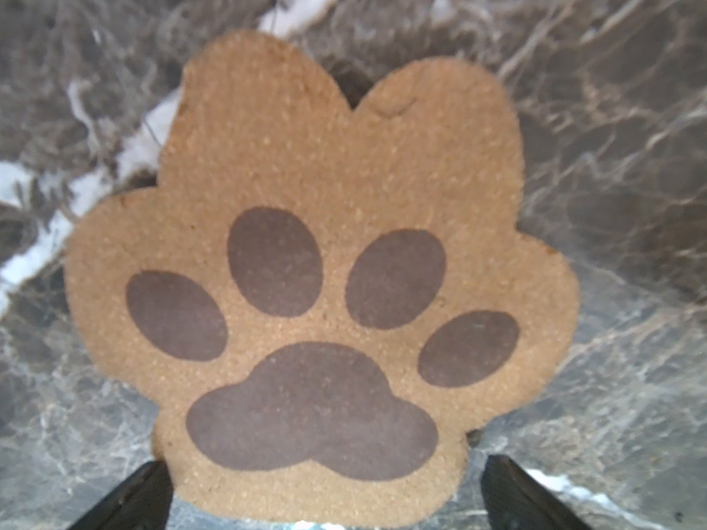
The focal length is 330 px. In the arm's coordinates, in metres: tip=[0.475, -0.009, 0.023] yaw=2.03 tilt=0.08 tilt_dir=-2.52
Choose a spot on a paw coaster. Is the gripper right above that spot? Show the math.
Paw coaster: pixel (316, 280)
Spot straight below the gripper: (324, 467)
Offset right in the picture ≈ -0.001 m
Offset up in the picture ≈ 0.056 m
Picture right, in the arm's axes = (cos(yaw), sin(yaw)) = (cos(2.03), sin(2.03)) = (-0.443, 0.896)
Picture up, in the arm's axes = (-sin(yaw), cos(yaw)) = (-0.896, -0.443)
Move = offset right × picture right + offset up × picture up = -0.001 × (-0.443, 0.896) + 0.056 × (-0.896, -0.443) = (-0.050, -0.026) m
Target = tip + move = (0.475, -0.009) + (-0.050, -0.026) = (0.425, -0.035) m
Length of the move = √((-0.050)² + (-0.026)²) = 0.056 m
Lined up (within 0.02 m)? 0.056 ≥ 0.02, so no
